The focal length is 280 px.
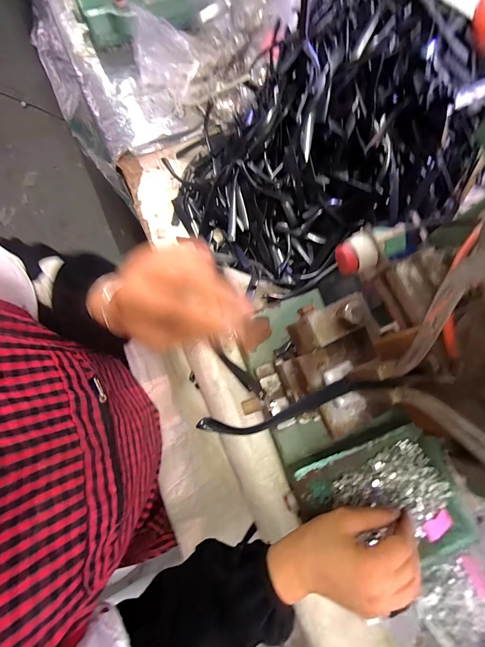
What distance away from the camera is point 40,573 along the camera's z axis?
0.194m

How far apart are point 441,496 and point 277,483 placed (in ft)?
0.709

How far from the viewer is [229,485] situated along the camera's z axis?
508mm

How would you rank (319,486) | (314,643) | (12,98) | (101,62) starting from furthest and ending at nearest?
(12,98) → (101,62) → (314,643) → (319,486)

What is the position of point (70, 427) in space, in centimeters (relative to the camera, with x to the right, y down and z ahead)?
(-14.9, 8.9, 24.5)

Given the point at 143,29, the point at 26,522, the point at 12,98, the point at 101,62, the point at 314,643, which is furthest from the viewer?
the point at 12,98

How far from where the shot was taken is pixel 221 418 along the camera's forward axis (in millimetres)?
438

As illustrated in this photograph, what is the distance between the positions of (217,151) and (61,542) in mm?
555

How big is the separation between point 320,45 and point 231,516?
809mm

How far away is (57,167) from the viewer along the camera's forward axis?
1.427m

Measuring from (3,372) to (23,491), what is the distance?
0.089 m

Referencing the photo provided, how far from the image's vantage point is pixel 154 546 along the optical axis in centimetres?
46.1

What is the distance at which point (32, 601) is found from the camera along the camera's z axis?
185 mm

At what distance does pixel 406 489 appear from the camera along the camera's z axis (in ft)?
1.190

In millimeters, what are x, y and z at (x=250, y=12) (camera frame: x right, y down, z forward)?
(16, -611, 558)

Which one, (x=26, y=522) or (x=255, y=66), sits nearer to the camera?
(x=26, y=522)

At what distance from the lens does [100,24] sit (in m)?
0.520

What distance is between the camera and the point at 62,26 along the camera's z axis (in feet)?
1.931

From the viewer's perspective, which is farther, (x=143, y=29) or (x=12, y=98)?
(x=12, y=98)

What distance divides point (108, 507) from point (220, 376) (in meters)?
0.227

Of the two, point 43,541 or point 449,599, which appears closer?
point 43,541

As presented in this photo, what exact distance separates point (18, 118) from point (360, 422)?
84.10 inches

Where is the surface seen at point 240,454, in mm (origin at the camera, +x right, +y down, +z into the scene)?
(-3, 196, 426)
